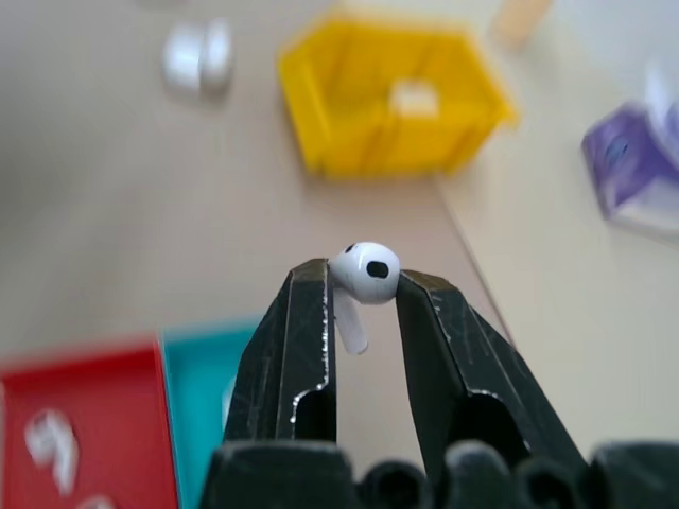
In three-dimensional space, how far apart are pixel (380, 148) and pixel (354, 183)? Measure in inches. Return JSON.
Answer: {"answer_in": 1.6}
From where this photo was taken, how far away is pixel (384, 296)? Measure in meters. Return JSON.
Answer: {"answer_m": 0.092}
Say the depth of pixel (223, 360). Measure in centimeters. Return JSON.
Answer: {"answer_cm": 24.2}
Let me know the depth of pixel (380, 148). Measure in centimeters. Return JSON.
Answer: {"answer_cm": 31.8}
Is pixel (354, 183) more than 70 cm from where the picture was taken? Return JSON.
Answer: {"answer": false}
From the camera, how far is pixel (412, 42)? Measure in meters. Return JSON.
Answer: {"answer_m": 0.365}
